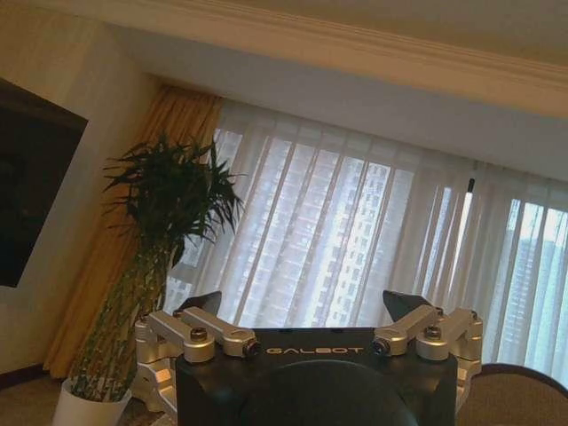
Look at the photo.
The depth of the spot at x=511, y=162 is two hundred twenty-one centimetres.
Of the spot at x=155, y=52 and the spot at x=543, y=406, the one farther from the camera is the spot at x=155, y=52.
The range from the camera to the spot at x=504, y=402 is one hundred sixty-two centimetres.
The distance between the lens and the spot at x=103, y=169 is two hundred forty-one centimetres.
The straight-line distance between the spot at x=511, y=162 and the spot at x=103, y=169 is two hundred seventy-one centimetres.
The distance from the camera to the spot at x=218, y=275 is two hundred fifty-six centimetres.
